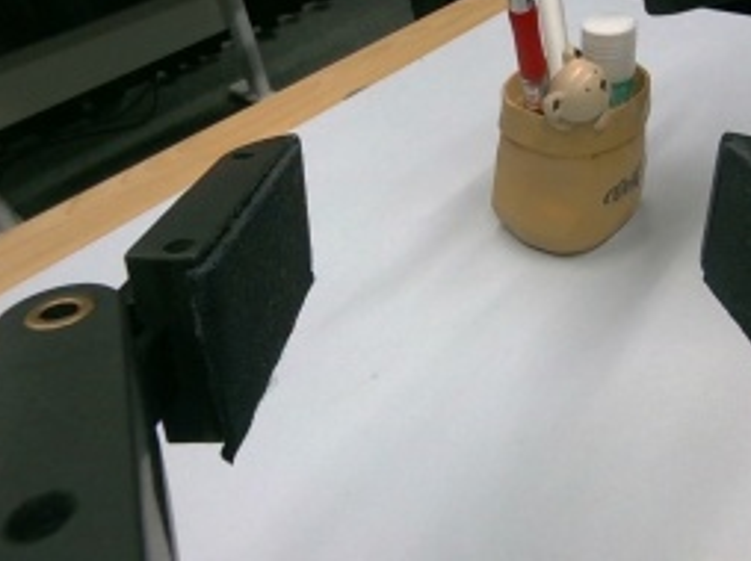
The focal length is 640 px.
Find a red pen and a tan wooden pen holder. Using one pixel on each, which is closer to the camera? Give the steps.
Red pen: pixel (524, 39), depth ~ 26.1 cm
Tan wooden pen holder: pixel (572, 172), depth ~ 30.1 cm
Depths: 26.1 < 30.1
Closer to the camera: red pen
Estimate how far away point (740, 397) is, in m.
0.25
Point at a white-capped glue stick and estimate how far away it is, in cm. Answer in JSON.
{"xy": [610, 48], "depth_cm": 29.4}
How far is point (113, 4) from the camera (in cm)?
194.9
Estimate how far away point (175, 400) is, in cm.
7.7
